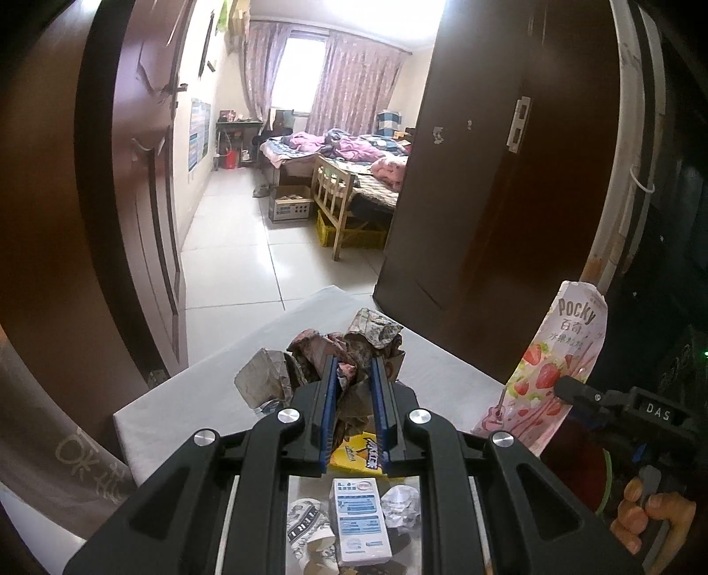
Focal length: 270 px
can see the yellow pack: YES
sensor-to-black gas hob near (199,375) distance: Not in view
white table pixel: (186,398)
point (133,259)–point (256,215) distance: 182cm
camera range to point (191,236): 162cm
